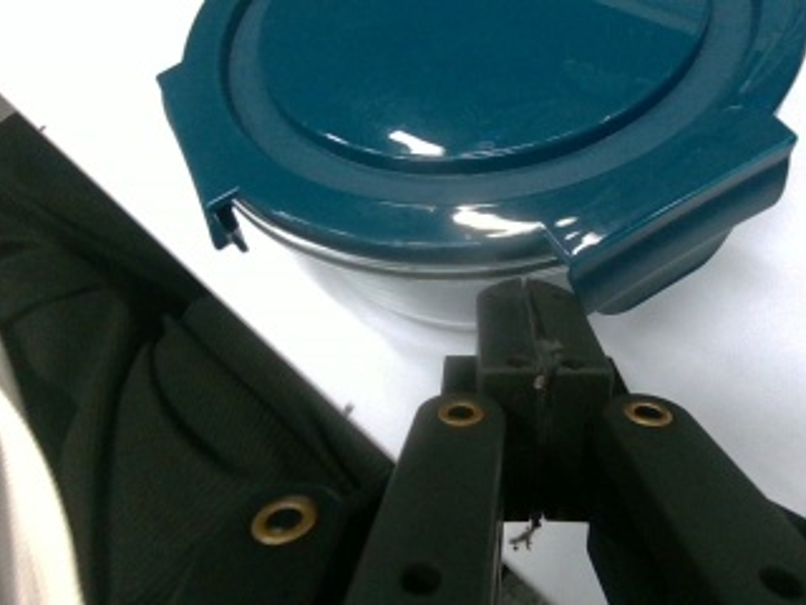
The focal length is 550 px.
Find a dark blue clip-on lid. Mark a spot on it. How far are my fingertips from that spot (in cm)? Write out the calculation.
Where the fingertips would meet: at (510, 334), depth ~ 11.2 cm
Dark blue clip-on lid: at (484, 137), depth ~ 9.4 cm
Forward = object depth - fingertip depth = 9.4 - 11.2 = -1.8 cm
Right of the fingertips ~ -0.6 cm
Down from the fingertips ~ -3.5 cm
Straight-line distance = sqrt(forward**2 + right**2 + down**2) = sqrt((-1.8)**2 + (-0.6)**2 + (-3.5)**2) = 4.0 cm
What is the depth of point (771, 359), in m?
0.15
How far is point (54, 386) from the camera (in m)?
0.24
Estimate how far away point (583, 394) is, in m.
0.07
